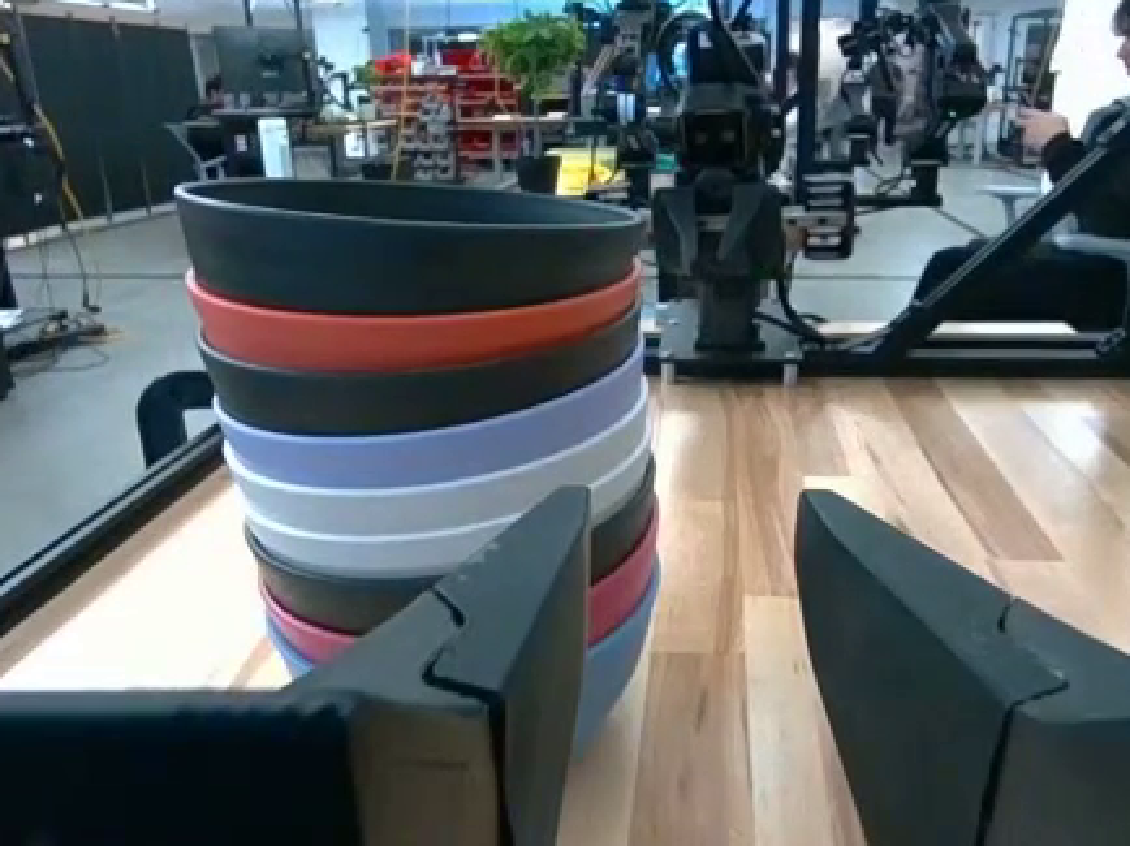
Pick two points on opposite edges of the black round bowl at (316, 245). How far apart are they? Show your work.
Actual span ≈ 12.8 cm
Edges: (188, 247), (636, 247)
Span in the image = 636 - 188 = 448 px
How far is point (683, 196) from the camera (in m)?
0.665
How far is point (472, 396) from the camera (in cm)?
23.8
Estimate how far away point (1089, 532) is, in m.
0.491
